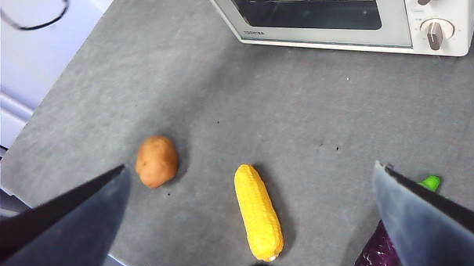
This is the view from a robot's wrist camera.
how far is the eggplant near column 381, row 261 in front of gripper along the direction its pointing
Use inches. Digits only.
6.5

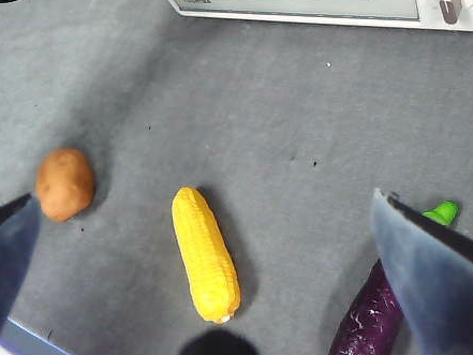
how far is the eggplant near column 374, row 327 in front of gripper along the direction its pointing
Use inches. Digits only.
6.3

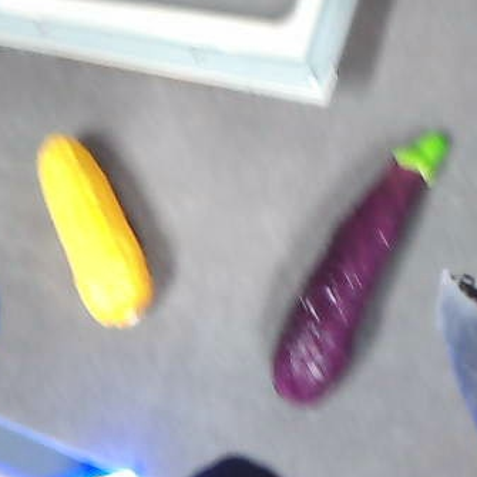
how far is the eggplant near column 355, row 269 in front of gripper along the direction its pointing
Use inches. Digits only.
7.5

